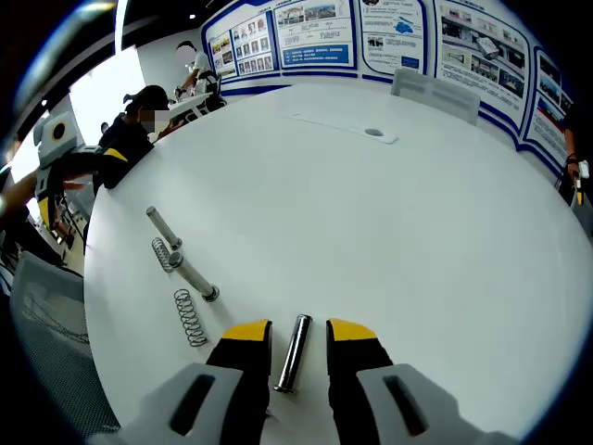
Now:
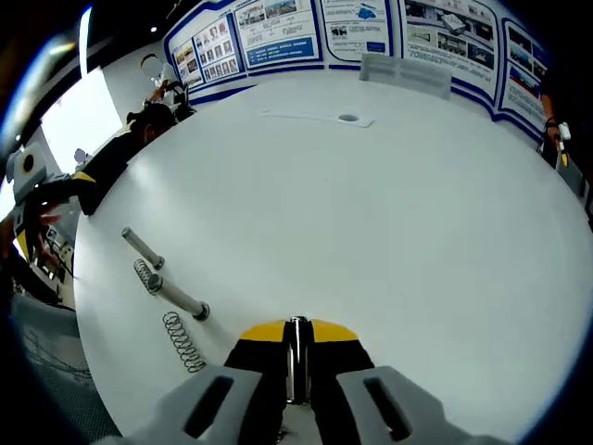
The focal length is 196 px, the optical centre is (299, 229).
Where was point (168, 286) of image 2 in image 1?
[186, 265]
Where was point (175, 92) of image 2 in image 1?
[208, 81]
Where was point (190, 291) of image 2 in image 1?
[203, 273]
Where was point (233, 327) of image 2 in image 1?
[238, 312]
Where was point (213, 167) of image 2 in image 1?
[239, 162]
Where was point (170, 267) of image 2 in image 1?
[186, 249]
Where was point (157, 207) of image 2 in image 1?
[180, 191]
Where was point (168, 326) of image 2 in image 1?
[178, 302]
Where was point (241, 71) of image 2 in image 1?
[275, 69]
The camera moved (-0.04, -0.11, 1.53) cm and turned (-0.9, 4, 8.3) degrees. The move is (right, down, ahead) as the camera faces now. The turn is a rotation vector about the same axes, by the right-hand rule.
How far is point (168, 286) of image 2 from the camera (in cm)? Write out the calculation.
Same point in image 1: (186, 265)
Lens distortion: too large to triangulate
Depth by eye ≈ 9.7 cm
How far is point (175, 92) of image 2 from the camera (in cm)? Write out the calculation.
Same point in image 1: (208, 81)
Lens distortion: too large to triangulate
Depth by eye ≈ 161.1 cm
